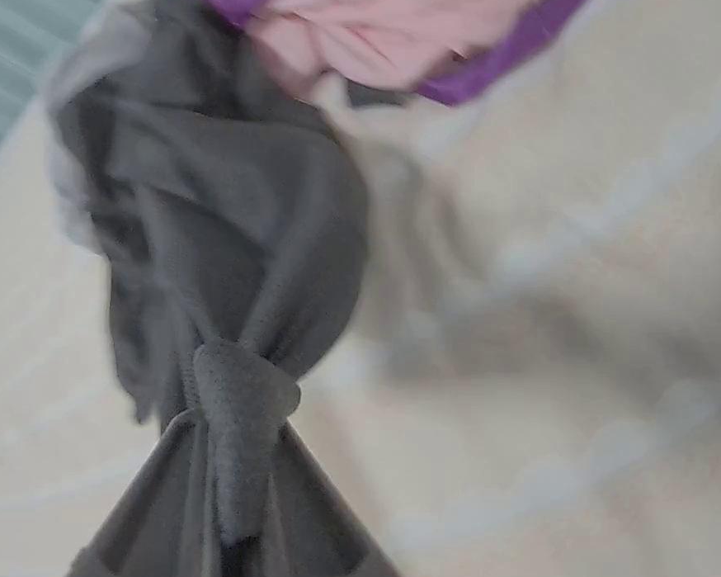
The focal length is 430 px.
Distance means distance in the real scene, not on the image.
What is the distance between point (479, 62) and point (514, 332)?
123 mm

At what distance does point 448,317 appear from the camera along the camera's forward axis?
0.187 meters

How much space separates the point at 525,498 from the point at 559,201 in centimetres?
11.0

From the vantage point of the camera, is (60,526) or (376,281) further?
(60,526)

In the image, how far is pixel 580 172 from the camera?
169 mm

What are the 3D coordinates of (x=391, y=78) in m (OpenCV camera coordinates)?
(0.021, -0.108, 0.212)

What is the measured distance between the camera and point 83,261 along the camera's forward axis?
0.386 metres

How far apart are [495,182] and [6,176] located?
119.5 centimetres

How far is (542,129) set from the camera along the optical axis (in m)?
0.180

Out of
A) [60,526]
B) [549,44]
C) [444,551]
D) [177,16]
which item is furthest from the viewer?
[60,526]

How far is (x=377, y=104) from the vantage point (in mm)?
231

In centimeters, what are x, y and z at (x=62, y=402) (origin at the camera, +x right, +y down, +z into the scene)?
(-26.7, 12.1, 33.7)

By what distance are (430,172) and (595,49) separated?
0.313 feet

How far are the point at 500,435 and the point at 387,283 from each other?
8.1 cm

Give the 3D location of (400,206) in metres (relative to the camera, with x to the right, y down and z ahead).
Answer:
(0.020, -0.039, 0.211)

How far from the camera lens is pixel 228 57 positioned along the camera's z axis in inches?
8.77

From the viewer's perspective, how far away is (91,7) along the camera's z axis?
3.443 feet

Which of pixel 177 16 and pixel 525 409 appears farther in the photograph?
pixel 177 16

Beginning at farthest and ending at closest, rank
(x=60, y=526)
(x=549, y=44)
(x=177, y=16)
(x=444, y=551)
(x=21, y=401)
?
1. (x=21, y=401)
2. (x=60, y=526)
3. (x=177, y=16)
4. (x=549, y=44)
5. (x=444, y=551)

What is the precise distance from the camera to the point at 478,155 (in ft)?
0.640

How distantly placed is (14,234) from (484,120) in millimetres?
775

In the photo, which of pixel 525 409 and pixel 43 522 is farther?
pixel 43 522

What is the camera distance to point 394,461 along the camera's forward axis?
182mm
